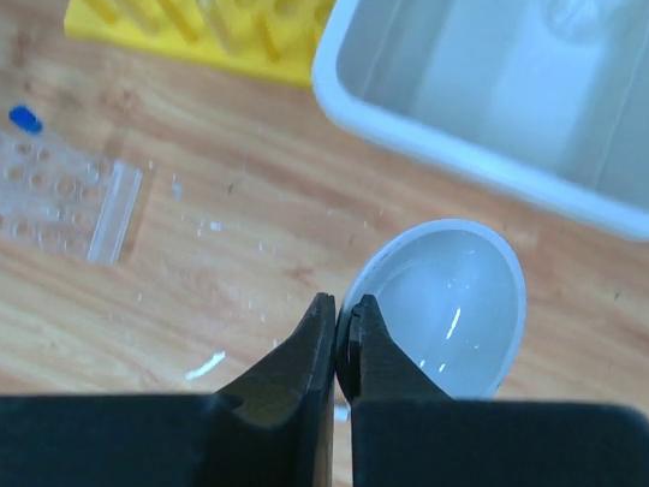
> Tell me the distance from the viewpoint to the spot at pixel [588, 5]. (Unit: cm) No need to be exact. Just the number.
40
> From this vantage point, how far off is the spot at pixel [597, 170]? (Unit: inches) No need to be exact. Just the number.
14
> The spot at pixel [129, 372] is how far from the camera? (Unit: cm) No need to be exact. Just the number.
41
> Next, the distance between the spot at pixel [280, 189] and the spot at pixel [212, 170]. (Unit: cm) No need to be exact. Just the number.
6
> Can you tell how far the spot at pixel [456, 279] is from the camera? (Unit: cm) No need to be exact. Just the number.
17
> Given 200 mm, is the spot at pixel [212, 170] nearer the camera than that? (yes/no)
No.
